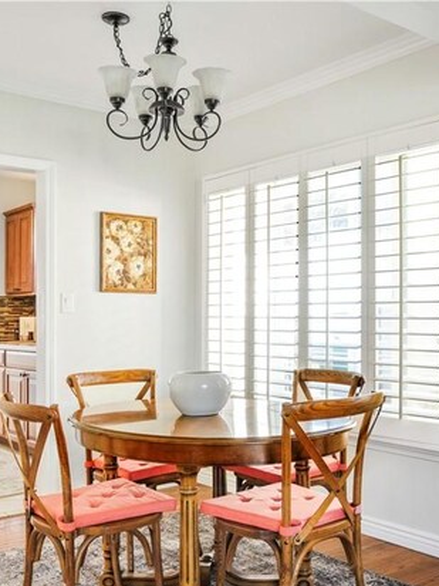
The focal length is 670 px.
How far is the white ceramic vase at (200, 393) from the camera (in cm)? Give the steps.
Endpoints: (168, 392), (231, 392)
Real span ≈ 25.2 cm
Span in pixels = 231 - 168 = 63 px
Depth = focal length × real span / span in pixels = 670 × 25.2 / 63 = 268.0 cm
